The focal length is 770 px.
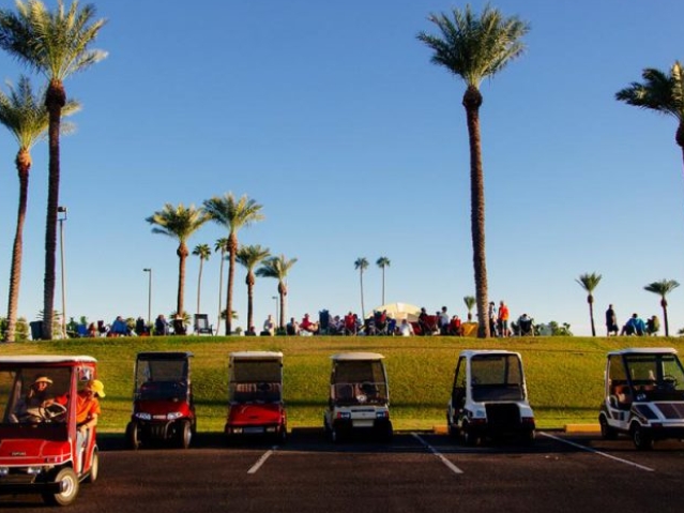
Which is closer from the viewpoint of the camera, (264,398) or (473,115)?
(264,398)

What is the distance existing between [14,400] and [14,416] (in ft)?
0.75

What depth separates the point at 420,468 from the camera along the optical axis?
43.9ft

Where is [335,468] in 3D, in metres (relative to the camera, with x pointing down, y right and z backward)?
(3.72, -0.11, -13.46)

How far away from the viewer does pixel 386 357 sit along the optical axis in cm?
3070

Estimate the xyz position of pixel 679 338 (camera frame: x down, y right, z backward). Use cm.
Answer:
(381, 1556, -3563)

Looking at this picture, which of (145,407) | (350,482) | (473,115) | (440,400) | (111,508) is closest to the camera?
(111,508)

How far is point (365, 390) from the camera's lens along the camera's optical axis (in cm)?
1823

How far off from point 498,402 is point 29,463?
390 inches

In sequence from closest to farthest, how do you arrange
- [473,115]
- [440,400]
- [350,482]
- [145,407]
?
[350,482]
[145,407]
[440,400]
[473,115]

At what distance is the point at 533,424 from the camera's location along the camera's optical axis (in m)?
16.2

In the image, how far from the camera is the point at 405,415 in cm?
2466

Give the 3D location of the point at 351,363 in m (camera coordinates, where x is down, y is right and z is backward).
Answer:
(2.53, 0.23, -18.17)

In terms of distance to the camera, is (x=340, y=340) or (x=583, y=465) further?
(x=340, y=340)

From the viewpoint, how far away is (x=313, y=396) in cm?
2613

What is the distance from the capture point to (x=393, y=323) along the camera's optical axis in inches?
1592

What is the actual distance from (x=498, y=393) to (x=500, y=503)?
6931mm

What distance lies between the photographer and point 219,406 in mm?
25348

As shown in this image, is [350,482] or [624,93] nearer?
[350,482]

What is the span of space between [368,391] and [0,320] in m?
49.6

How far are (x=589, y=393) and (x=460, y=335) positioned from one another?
38.1ft

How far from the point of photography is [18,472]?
32.5 ft

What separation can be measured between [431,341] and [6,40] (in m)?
23.6
